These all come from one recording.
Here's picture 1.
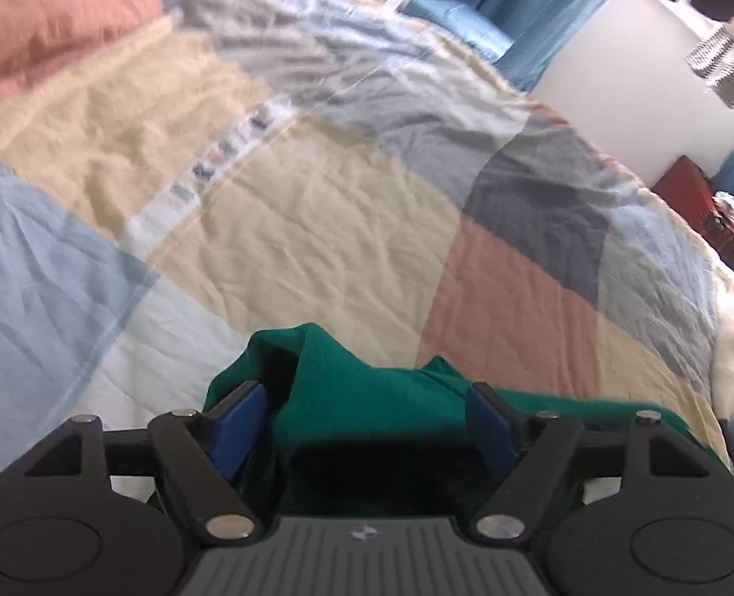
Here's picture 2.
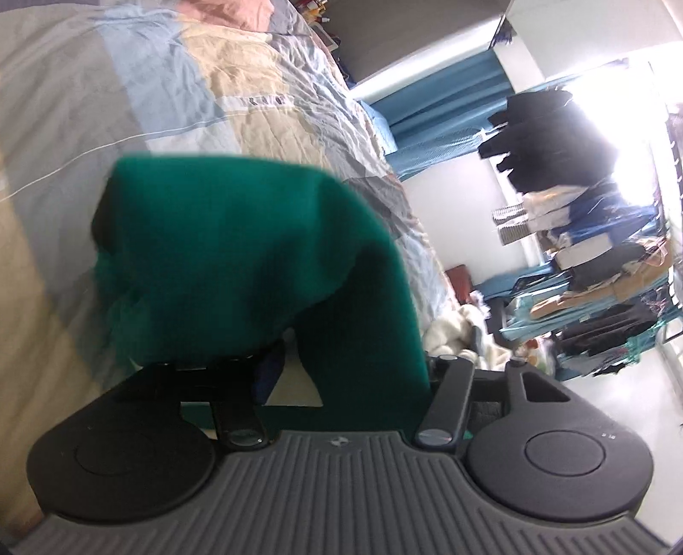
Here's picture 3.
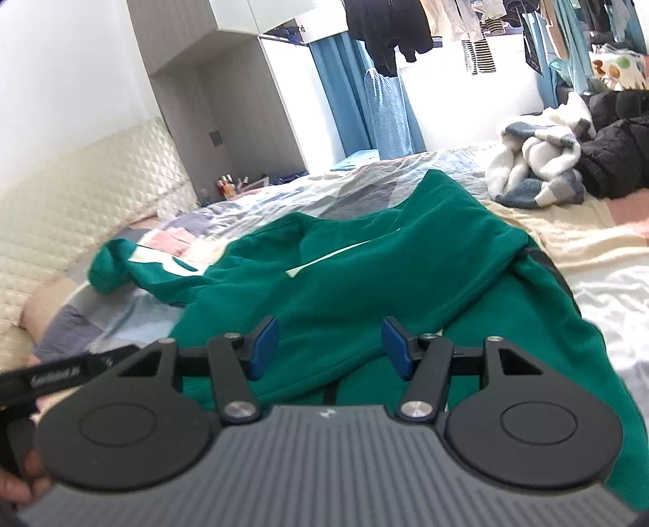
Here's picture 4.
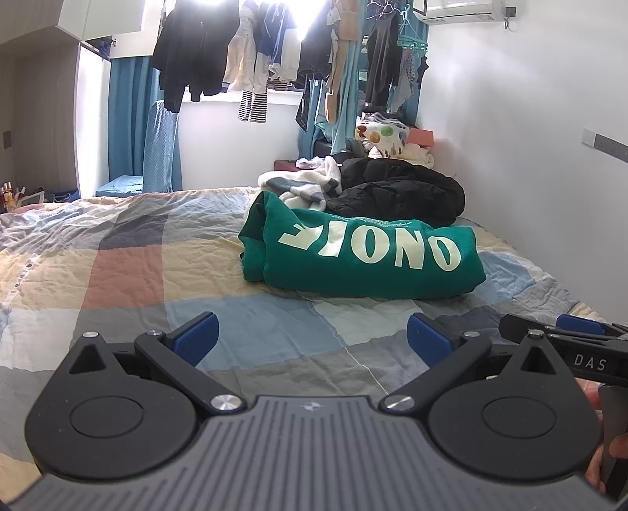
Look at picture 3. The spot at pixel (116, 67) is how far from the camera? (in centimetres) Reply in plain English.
Maybe 100.6 centimeters.

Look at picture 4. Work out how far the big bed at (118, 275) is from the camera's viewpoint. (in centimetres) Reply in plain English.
I'd say 51.2 centimeters.

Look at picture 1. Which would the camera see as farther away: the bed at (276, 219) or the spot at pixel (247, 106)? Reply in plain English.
That's the spot at pixel (247, 106).

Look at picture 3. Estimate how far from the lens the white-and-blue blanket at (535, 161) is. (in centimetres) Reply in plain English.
It's about 44.0 centimeters away.

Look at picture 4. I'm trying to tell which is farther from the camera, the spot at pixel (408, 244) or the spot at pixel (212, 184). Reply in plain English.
the spot at pixel (212, 184)

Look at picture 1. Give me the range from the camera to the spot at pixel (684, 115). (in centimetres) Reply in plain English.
About 163.1 centimeters.

